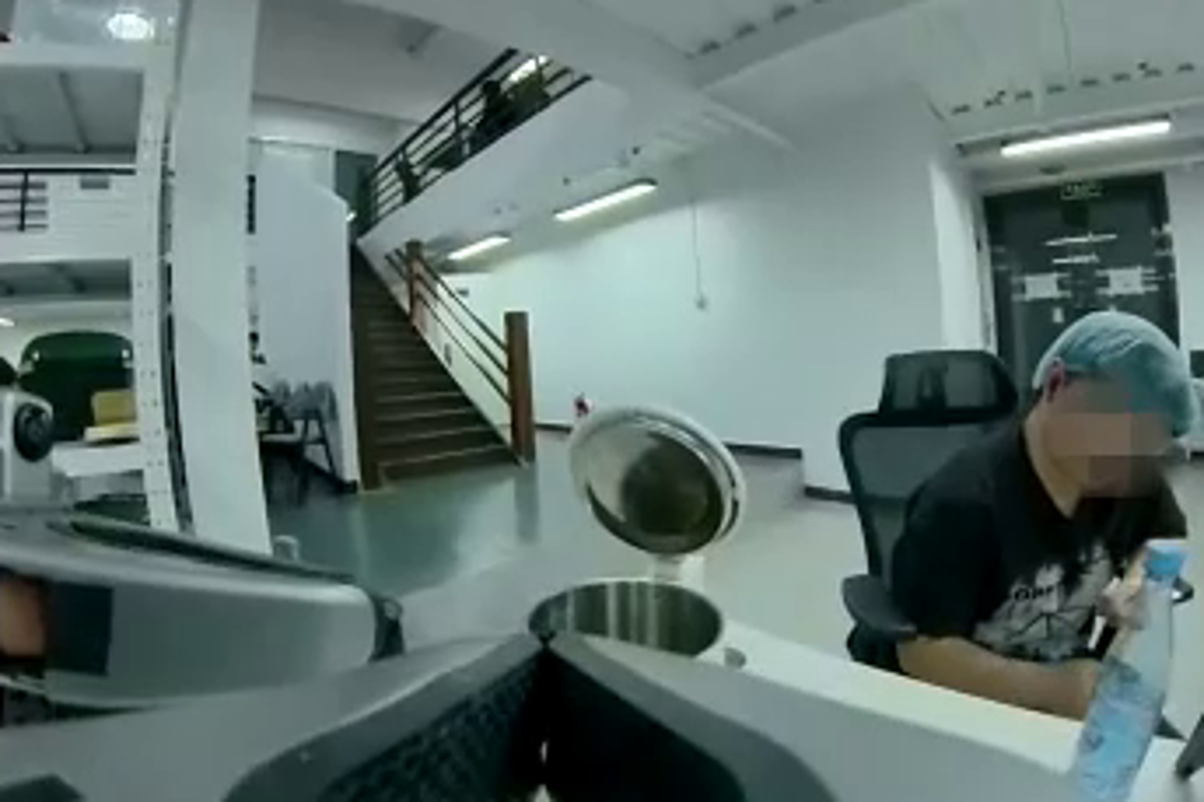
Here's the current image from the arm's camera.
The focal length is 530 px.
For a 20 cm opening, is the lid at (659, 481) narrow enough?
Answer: Yes
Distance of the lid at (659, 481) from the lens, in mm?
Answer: 354 mm
